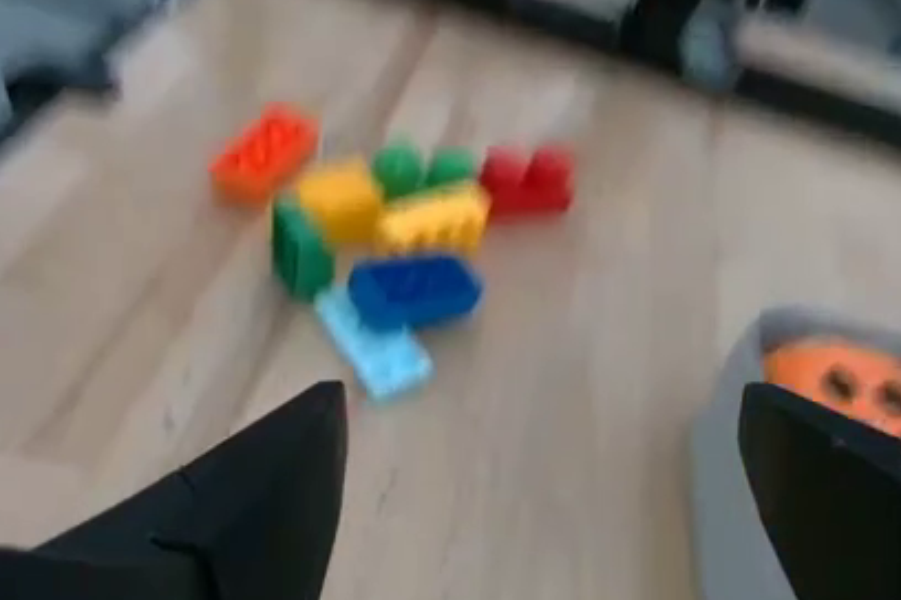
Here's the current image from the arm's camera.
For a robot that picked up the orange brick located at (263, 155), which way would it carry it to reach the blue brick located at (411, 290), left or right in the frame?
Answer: right
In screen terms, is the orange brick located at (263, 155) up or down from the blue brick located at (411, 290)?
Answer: up
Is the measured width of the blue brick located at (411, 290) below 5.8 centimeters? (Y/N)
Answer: Y
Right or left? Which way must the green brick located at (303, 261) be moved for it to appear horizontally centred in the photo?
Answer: right
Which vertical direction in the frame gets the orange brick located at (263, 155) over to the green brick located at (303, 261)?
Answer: down
